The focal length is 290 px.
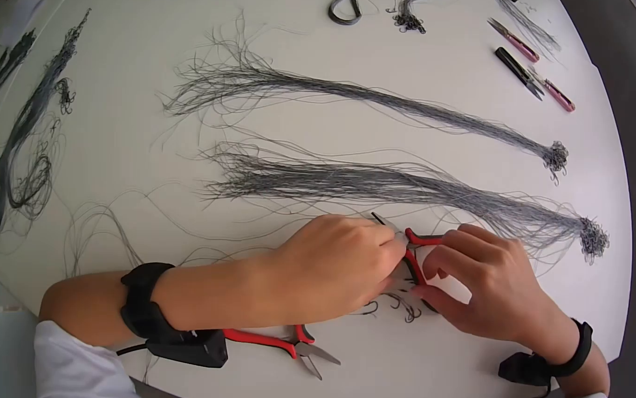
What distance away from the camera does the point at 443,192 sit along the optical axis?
265 mm

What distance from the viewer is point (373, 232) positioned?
18.9cm

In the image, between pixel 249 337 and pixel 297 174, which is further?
pixel 297 174

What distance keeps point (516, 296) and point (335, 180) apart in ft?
0.60

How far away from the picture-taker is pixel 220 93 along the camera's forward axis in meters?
0.28

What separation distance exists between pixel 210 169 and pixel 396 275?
199 millimetres

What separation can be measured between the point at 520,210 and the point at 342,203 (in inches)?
8.11

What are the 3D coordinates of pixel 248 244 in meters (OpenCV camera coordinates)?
(-0.062, 0.040, 0.248)

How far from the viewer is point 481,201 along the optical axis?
0.27 m

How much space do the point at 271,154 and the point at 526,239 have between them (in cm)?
29.4

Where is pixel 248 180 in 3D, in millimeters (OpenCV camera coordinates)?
(-63, -17, 257)

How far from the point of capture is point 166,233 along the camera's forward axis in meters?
0.24

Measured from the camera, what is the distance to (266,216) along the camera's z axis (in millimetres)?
254

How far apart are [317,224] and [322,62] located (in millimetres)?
189

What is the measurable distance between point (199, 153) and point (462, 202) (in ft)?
0.87

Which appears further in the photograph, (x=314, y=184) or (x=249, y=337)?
(x=314, y=184)

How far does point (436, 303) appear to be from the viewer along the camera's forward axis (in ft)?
0.68

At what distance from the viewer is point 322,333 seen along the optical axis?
23.5cm

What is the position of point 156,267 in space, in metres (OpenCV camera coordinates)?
(-0.119, 0.052, 0.182)

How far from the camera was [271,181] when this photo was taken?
0.26 m
